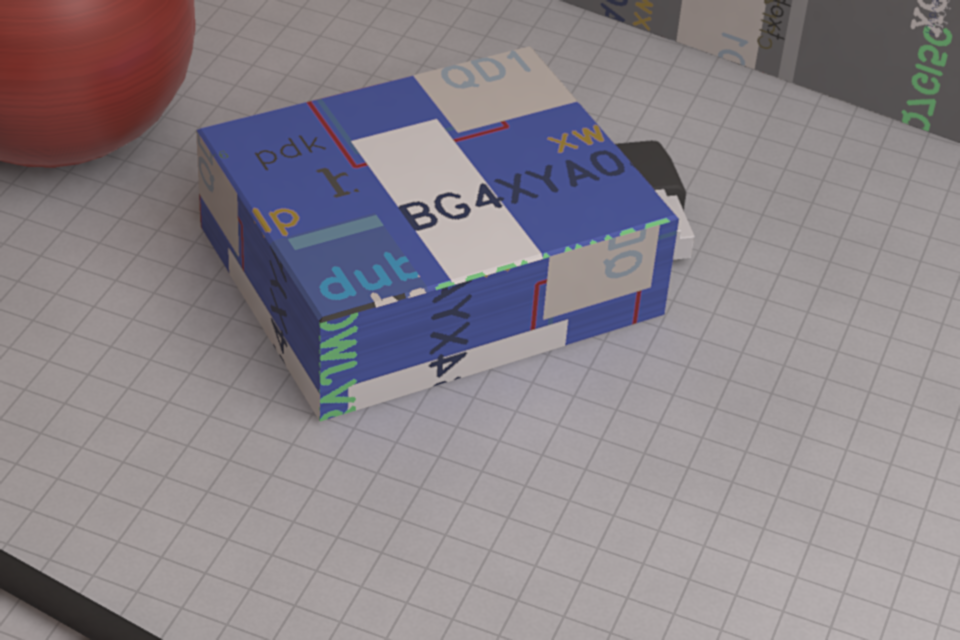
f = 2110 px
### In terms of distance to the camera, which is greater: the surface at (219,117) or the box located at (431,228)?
the surface at (219,117)

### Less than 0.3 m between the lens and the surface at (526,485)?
no

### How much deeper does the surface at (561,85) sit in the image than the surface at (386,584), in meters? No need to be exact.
about 0.07 m

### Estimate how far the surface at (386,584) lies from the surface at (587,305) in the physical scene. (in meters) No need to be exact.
about 0.08 m

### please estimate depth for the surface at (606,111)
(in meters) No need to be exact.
about 0.52 m

